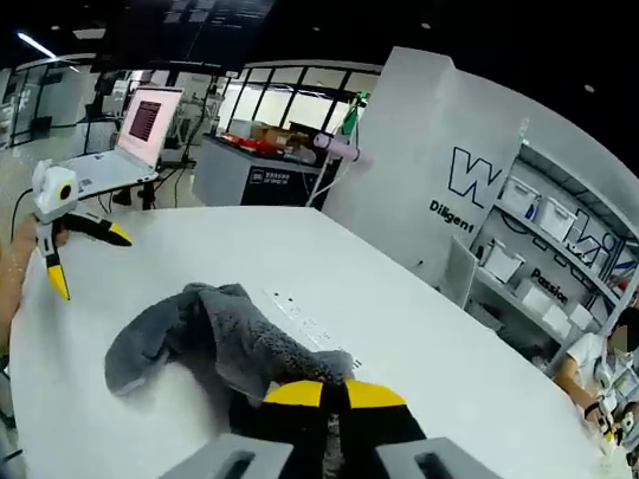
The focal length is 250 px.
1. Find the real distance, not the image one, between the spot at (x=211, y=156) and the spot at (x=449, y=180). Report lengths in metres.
2.55
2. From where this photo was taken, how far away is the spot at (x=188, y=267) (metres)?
0.49
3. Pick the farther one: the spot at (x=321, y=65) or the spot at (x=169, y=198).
spot at (x=321, y=65)
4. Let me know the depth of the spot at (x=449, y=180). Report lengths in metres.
2.24
